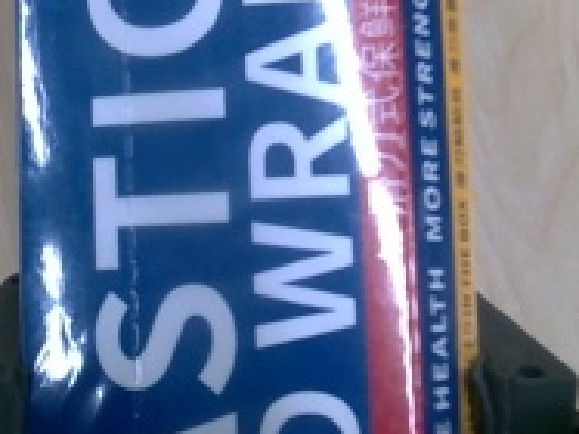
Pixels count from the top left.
Which object has the greater depth, point 481,85 or point 29,249?
A. point 29,249
B. point 481,85
B. point 481,85
Using depth, how far is point 51,379 from point 267,286 (inches)?
0.8 inches
From the camera, how far is point 72,416?
A. 1.3 inches
B. 2.2 inches
C. 0.7 inches
D. 0.4 inches
B. 2.2 inches
Point 51,379 is how far from the camera?
A. 2.2 inches
B. 3.7 inches
A. 2.2 inches
Report the depth value at point 543,203.
A. 3.9 inches
B. 15.9 inches
C. 2.0 inches
D. 7.9 inches
D. 7.9 inches
What's the distance from my viewpoint to point 267,286?
A. 4.0 inches
B. 2.3 inches
C. 7.0 inches
D. 12.2 inches
B. 2.3 inches
So how far away from us is point 134,336 in this picture?
A. 3.6 inches
B. 2.3 inches
B. 2.3 inches
Between point 481,85 and point 72,416, what's the distance?
A. 13.3 inches
B. 51.1 inches
C. 6.7 inches
D. 26.0 inches
C. 6.7 inches
